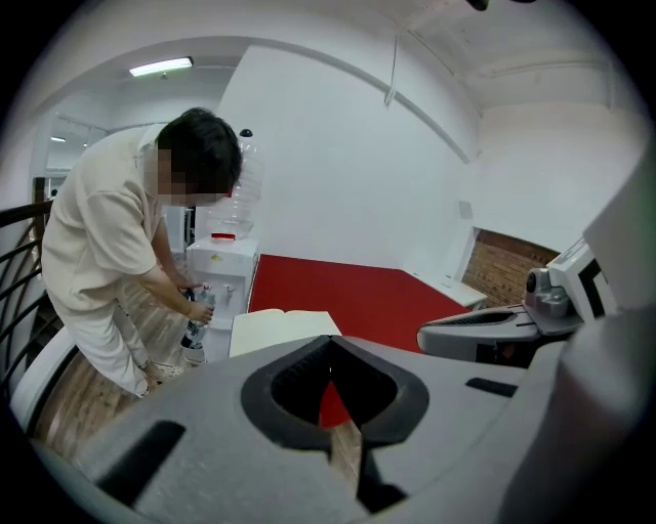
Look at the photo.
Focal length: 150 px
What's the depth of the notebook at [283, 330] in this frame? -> about 37.9 cm
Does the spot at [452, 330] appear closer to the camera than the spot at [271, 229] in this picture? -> yes
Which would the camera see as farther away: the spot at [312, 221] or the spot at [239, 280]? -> the spot at [312, 221]
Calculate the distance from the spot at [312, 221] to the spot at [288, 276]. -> about 41.2 cm
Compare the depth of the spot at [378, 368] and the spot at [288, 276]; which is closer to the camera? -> the spot at [378, 368]
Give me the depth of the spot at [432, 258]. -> about 144.8 cm
